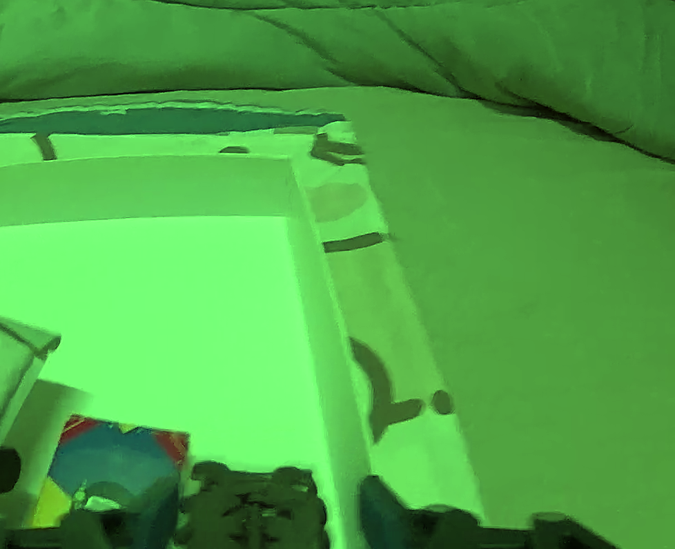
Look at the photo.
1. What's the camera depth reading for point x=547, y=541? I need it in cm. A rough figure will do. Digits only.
7
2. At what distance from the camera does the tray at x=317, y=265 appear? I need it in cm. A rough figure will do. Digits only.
29
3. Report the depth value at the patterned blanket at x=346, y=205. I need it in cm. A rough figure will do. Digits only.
38
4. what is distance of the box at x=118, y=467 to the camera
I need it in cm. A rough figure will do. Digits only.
20
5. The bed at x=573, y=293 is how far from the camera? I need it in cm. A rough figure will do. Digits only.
40
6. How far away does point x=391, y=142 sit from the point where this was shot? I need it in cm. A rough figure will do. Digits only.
54
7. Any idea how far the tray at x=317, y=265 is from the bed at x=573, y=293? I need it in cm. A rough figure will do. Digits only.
24
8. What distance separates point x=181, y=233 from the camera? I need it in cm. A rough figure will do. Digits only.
36
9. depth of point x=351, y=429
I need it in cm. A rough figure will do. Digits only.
22
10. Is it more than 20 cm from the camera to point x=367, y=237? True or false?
true
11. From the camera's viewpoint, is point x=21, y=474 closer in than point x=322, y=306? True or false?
true
